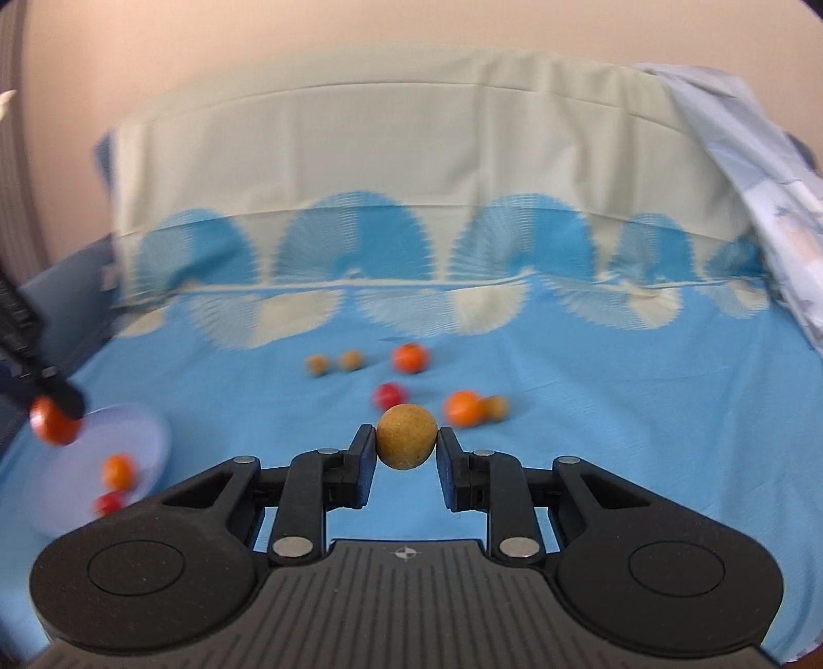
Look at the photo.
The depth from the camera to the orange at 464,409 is 35.9 centimeters.
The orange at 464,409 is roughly 3.9 centimeters across.
